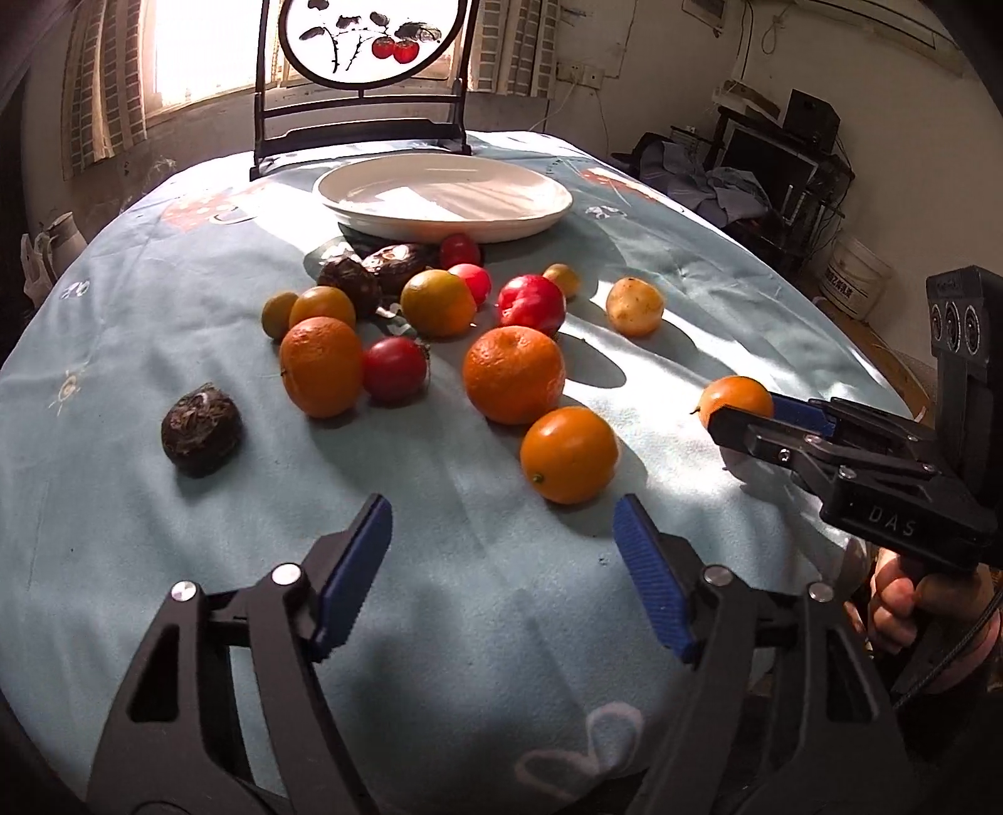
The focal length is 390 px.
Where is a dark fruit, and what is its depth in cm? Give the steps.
Position in the image: (395, 366)
Edges: (395, 337), (395, 402)
Apparent size = 402 − 337 = 65 px
Real size ≈ 2.9 cm
Depth = focal length × real size ÷ apparent size = 390 × 2.9 ÷ 65 = 17.4 cm
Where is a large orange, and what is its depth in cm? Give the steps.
Position in the image: (513, 369)
Edges: (462, 375), (565, 375)
Apparent size = 565 − 462 = 103 px
Real size ≈ 4.4 cm
Depth = focal length × real size ÷ apparent size = 390 × 4.4 ÷ 103 = 16.7 cm
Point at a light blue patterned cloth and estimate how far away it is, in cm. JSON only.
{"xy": [503, 674], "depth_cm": 8.9}
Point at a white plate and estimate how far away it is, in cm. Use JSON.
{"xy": [402, 196], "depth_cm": 36.1}
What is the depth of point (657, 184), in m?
1.056
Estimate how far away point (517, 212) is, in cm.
36.0
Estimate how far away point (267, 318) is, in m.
0.187
